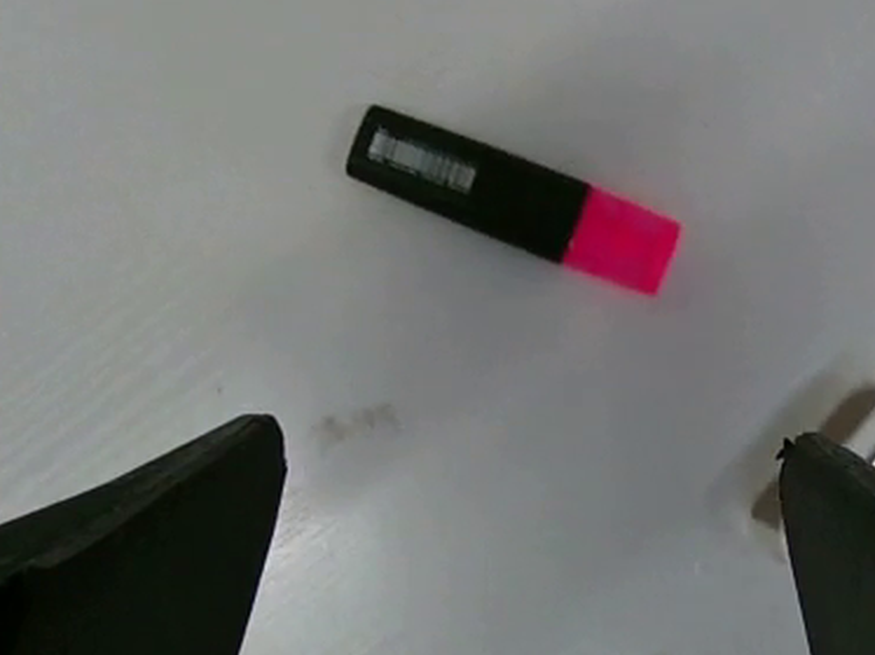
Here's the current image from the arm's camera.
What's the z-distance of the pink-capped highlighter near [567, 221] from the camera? about 28.3 cm
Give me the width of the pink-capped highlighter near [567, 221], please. about 2.5 cm
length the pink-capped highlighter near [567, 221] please about 10.4 cm
